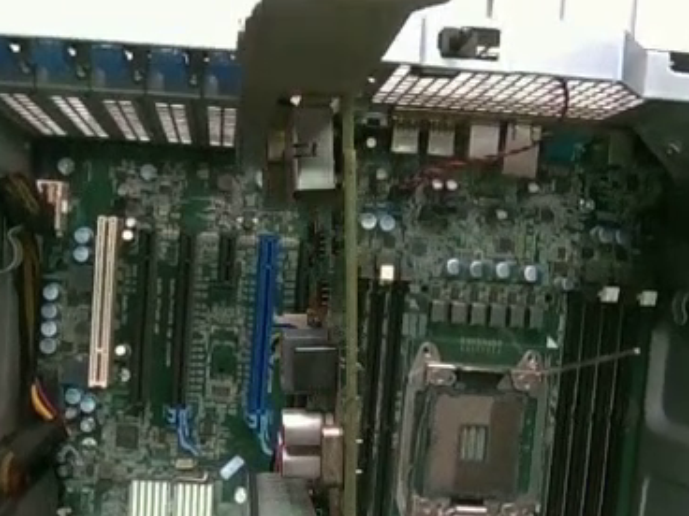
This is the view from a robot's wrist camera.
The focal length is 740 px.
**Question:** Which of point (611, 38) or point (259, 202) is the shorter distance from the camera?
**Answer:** Point (611, 38).

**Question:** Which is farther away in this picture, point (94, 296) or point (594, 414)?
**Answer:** Point (594, 414).

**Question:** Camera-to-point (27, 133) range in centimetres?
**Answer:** ~34.5 cm.

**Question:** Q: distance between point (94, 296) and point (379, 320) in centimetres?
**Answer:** ~14.6 cm.

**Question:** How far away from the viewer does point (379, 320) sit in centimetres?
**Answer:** ~38.9 cm.

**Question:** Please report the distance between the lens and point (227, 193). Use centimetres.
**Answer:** ~38.0 cm.

